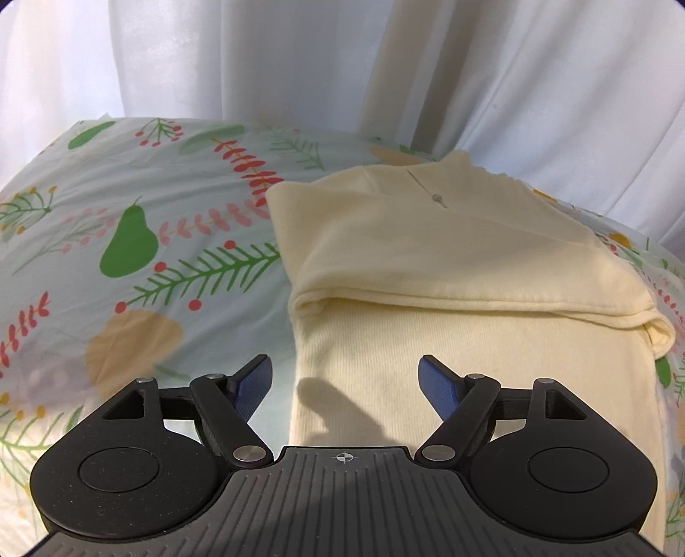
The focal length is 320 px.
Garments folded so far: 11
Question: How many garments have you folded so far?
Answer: 11 garments

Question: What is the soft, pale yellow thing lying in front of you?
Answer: A partly folded garment

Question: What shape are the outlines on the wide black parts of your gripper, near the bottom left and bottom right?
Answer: They are round, like circles seen at a slight angle.

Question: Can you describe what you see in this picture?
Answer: A pale yellow garment lies partly folded on a printed sheet with leaves, berries and fruit, with white curtains behind it and a black two-armed gripper in the foreground.

Question: Camera-to-point at (406, 198) range?
Answer: 30.0 cm

